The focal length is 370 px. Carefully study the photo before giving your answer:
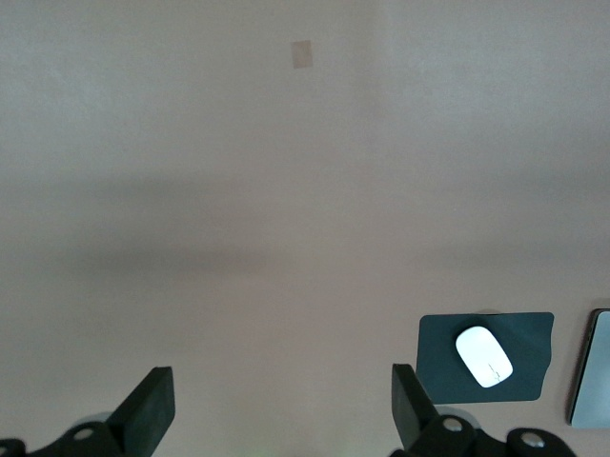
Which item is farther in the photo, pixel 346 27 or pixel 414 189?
pixel 414 189

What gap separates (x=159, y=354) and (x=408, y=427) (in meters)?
0.513

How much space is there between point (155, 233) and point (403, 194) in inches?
13.31

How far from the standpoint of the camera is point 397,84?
0.454m

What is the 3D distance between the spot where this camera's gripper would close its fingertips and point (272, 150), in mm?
352

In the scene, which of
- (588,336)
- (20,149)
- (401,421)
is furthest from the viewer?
(588,336)

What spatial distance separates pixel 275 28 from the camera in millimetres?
432

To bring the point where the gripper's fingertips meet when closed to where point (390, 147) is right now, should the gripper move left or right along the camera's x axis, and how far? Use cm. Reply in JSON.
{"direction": "right", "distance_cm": 11.6}

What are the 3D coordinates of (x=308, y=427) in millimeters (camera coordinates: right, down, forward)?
(1, 318, 600)

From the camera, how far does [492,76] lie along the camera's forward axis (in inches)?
17.88

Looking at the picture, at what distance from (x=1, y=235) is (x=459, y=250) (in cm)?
62.8

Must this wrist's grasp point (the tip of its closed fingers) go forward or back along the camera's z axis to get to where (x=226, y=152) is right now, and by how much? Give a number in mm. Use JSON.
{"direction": "forward", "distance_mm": 307}

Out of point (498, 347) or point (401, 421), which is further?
point (498, 347)

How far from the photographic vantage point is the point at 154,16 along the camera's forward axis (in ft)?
1.393

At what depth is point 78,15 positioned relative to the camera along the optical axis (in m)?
0.422

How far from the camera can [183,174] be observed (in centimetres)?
47.8

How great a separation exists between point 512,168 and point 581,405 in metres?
0.418

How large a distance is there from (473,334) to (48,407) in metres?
0.662

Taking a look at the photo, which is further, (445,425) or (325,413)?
(325,413)

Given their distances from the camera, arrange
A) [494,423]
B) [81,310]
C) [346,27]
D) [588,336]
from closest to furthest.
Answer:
[346,27]
[81,310]
[588,336]
[494,423]

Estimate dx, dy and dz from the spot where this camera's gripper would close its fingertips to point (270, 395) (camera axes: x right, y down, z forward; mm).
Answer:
(-49, 195, 415)

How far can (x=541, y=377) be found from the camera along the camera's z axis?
1.914 feet

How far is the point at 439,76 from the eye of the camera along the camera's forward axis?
453 millimetres

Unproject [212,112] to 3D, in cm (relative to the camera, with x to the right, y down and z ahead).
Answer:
(-11.9, -14.9, 45.7)

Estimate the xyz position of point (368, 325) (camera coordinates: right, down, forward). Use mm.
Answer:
(90, 138, 548)

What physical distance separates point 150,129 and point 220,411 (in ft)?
1.439

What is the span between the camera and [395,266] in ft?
1.715
